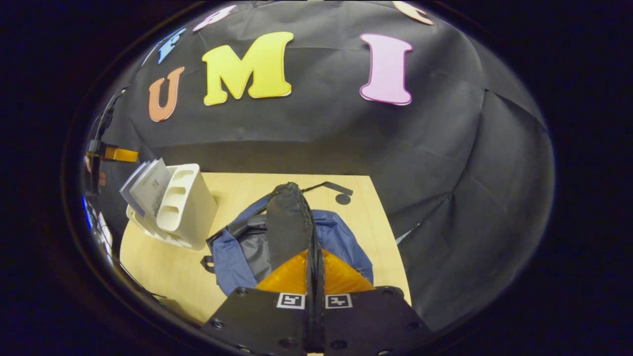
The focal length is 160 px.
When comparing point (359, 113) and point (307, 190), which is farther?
point (307, 190)

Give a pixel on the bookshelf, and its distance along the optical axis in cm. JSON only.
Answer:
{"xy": [190, 207], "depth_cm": 35.9}

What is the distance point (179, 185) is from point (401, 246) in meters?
1.10

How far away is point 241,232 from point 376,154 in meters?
0.56

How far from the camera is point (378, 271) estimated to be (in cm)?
37.7

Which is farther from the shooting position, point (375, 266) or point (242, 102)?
point (242, 102)

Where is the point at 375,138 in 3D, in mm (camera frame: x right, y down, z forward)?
(223, -225, 532)

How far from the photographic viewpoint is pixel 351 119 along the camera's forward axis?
0.49 meters

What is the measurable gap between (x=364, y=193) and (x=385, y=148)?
0.22m

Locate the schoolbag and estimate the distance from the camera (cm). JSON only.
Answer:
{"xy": [341, 242], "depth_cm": 39.3}

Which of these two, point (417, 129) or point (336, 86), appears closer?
point (336, 86)

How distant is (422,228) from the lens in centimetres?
71.5

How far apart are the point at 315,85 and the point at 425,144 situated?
457 millimetres

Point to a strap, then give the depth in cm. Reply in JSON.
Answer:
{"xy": [339, 188], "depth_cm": 65.1}

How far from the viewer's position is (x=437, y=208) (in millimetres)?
660

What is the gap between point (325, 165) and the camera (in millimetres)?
668

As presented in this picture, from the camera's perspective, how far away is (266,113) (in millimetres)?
493

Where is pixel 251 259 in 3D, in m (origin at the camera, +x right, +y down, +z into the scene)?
(-0.167, 0.199, 0.379)

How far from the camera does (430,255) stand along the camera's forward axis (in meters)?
0.61

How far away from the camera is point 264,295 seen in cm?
6.6
